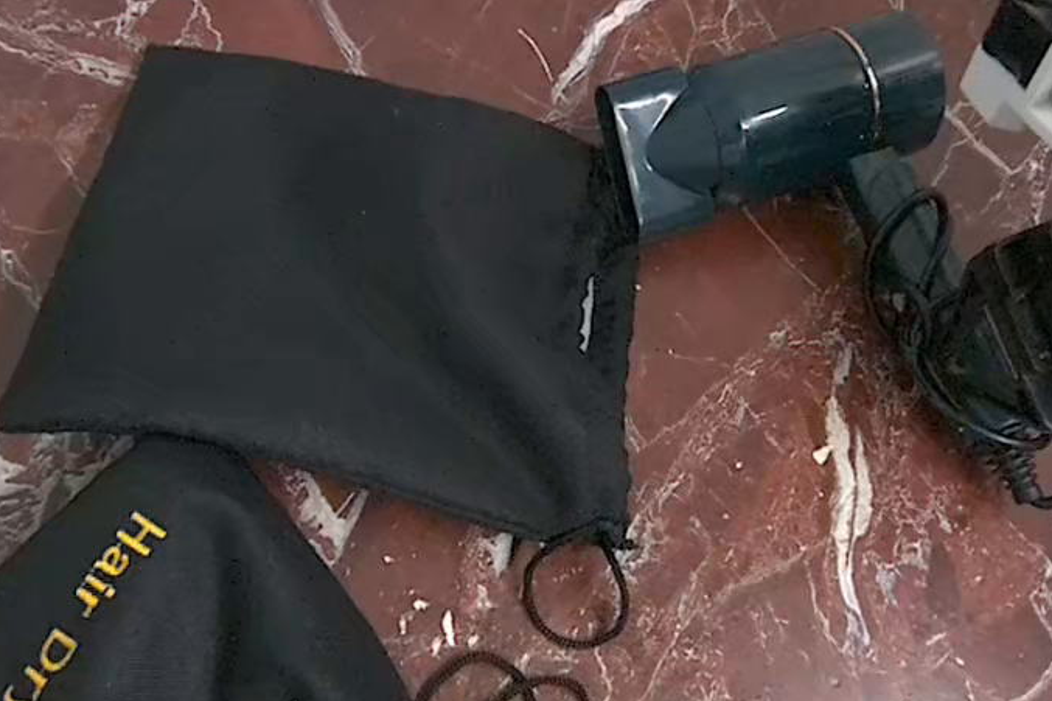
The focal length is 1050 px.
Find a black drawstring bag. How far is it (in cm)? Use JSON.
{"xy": [344, 291], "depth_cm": 44.2}
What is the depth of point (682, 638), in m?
0.426
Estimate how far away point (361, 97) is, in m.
0.501
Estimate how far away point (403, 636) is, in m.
0.414
